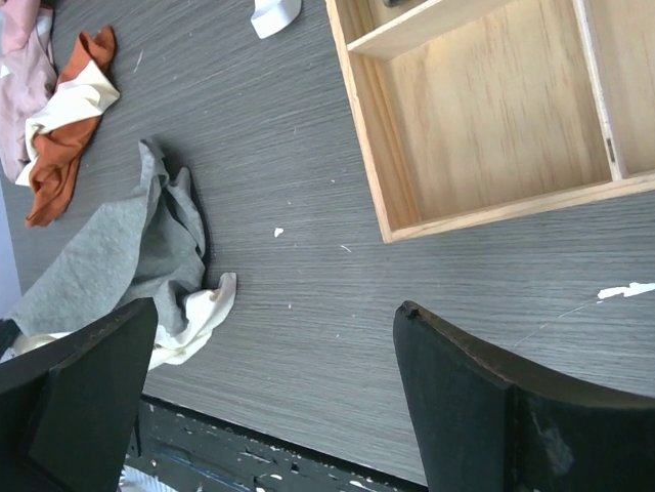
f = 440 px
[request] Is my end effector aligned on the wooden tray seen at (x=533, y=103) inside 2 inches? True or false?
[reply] False.
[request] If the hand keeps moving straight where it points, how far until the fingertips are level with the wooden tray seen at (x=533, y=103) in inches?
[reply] 5.1 inches.
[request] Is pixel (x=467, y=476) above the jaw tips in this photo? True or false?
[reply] False.
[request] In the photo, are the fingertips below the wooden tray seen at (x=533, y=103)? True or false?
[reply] True.
